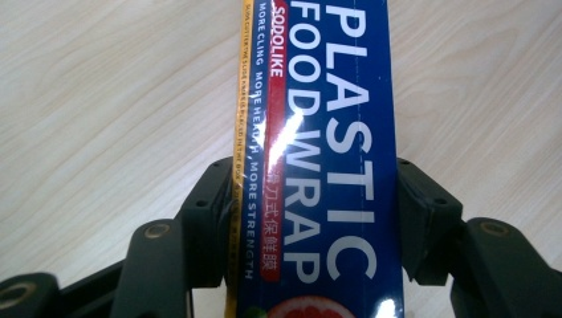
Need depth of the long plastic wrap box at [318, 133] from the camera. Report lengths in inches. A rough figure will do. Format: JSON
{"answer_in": 3}

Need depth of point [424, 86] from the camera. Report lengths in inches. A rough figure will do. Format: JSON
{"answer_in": 8}

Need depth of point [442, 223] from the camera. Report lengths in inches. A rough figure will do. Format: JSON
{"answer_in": 3}

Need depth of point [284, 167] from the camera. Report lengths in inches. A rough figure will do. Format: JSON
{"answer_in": 3}

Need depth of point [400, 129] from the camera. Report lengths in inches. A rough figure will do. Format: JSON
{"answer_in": 8}

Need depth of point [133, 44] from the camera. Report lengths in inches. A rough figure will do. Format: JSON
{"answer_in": 7}

